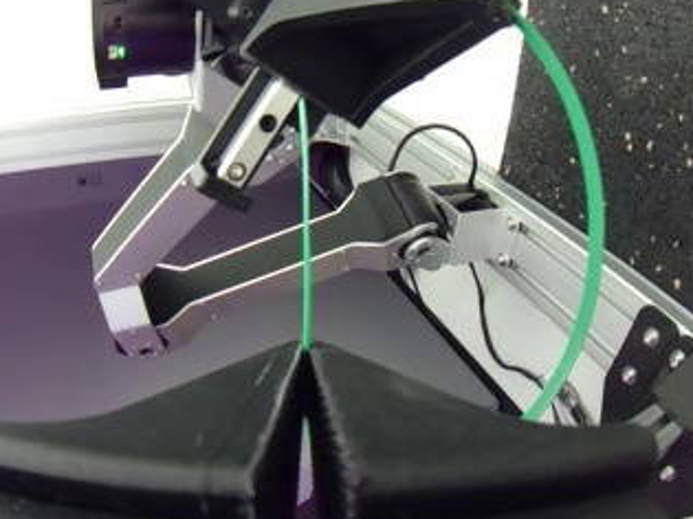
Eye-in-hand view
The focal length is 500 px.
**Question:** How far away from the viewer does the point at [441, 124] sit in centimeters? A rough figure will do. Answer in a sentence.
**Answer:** The camera depth at the point at [441, 124] is 59 centimeters.

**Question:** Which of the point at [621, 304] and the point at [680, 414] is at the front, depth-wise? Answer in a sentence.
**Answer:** Looking at the point at [621, 304] and the point at [680, 414], what sits nearer the lens is the point at [680, 414].

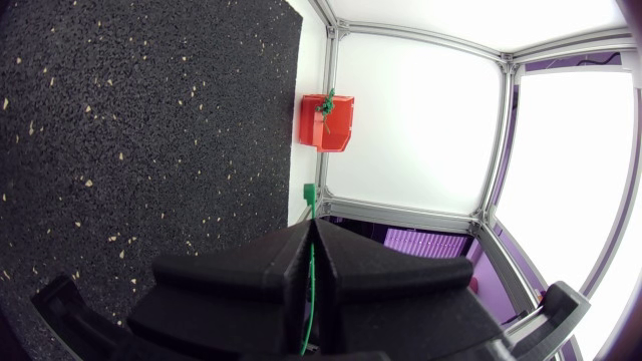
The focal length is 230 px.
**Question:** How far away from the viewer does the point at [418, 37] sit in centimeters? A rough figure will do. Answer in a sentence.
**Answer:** The camera depth at the point at [418, 37] is 68 centimeters.

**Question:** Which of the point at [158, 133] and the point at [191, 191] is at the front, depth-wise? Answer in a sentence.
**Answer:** Looking at the point at [158, 133] and the point at [191, 191], what sits nearer the lens is the point at [158, 133].

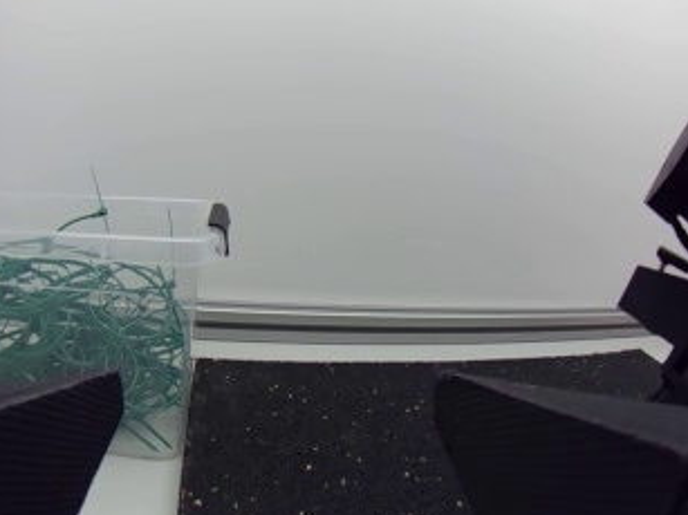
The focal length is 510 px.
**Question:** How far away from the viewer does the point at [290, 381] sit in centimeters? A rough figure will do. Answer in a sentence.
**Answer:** The camera depth at the point at [290, 381] is 48 centimeters.

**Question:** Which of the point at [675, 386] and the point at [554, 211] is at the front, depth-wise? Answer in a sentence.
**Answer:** Looking at the point at [675, 386] and the point at [554, 211], what sits nearer the lens is the point at [675, 386].

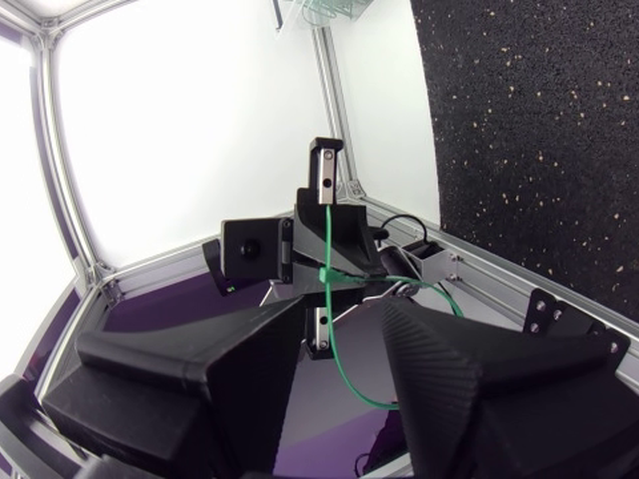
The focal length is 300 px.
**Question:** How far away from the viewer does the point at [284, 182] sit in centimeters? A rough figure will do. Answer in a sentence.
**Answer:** The camera depth at the point at [284, 182] is 79 centimeters.

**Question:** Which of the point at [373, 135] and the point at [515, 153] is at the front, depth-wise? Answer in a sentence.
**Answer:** Looking at the point at [373, 135] and the point at [515, 153], what sits nearer the lens is the point at [515, 153].

